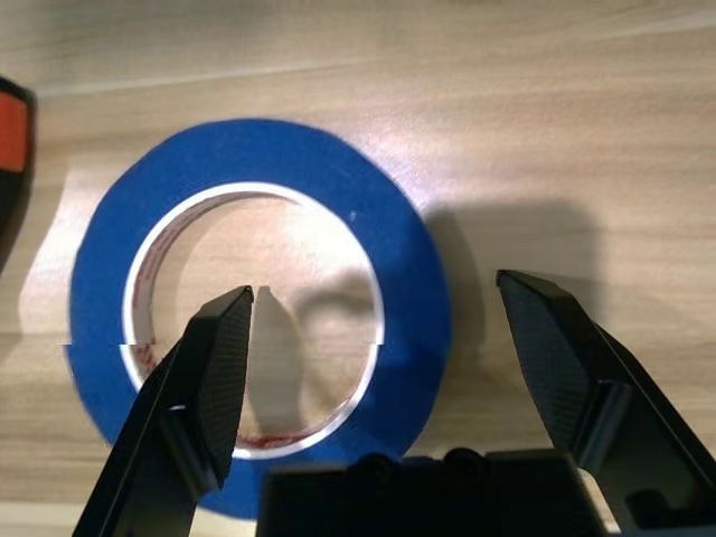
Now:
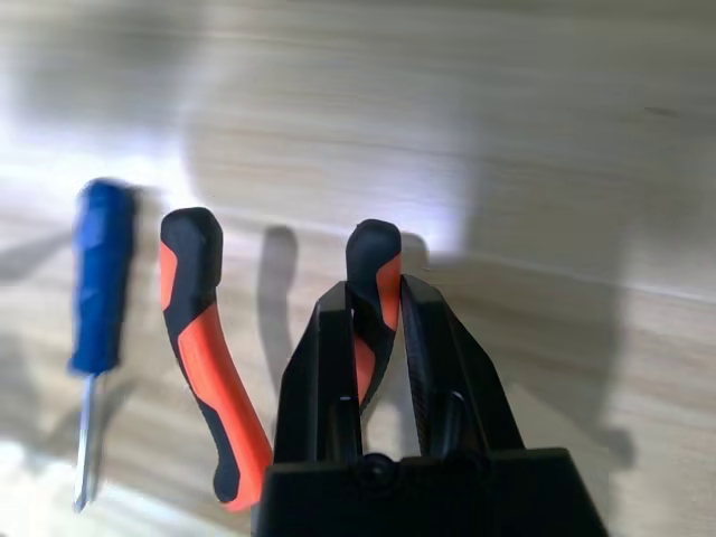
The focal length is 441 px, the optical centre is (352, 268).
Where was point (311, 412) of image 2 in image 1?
on the gripper
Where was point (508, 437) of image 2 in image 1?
on the gripper
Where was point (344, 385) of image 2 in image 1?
on the gripper
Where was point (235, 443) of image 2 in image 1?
out of view
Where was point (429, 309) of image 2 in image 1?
on the gripper
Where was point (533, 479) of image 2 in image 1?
on the gripper
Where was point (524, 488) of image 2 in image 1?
on the gripper
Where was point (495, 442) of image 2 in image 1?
on the gripper
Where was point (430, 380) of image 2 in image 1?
on the gripper
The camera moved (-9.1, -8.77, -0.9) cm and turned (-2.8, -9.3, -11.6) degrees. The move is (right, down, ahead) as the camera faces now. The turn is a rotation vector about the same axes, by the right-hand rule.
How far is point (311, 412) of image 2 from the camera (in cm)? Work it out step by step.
Same point in image 1: it moves with the camera, so can't triangulate
Depth ≈ 8.6 cm
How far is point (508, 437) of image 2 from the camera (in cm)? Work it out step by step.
Same point in image 1: it moves with the camera, so can't triangulate
Depth ≈ 7.8 cm
